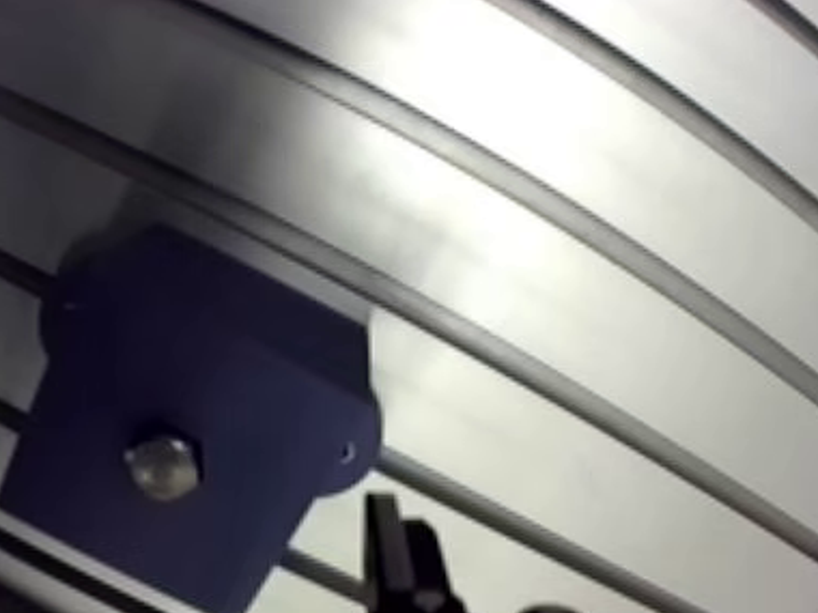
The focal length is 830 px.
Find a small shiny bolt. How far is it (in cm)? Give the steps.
Pixel: (162, 463)
Edges: (152, 440), (177, 497)
Apparent span = √((177 − 152)² + (497 − 440)²) = 62 px
Physical span ≈ 1.6 cm
Depth = focal length × physical span ÷ apparent span = 830 × 1.6 ÷ 62 = 21.4 cm
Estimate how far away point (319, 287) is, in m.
0.255
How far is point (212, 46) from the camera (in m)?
0.230
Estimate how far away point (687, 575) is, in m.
0.285
